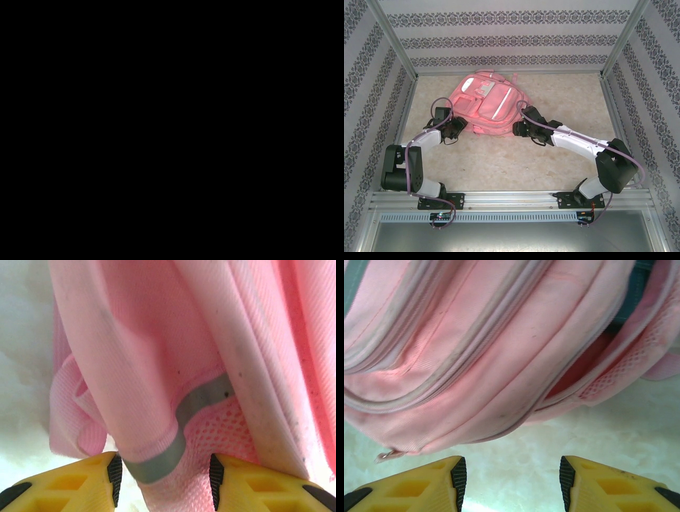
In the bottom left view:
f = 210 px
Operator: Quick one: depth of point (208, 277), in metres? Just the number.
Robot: 0.061
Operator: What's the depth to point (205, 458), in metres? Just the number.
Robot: 0.087
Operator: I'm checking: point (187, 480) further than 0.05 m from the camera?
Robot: yep
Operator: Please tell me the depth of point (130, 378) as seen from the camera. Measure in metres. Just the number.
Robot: 0.068
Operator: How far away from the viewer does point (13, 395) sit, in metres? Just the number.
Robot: 0.096
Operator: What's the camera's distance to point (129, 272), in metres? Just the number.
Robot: 0.072
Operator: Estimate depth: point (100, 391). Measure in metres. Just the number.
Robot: 0.071
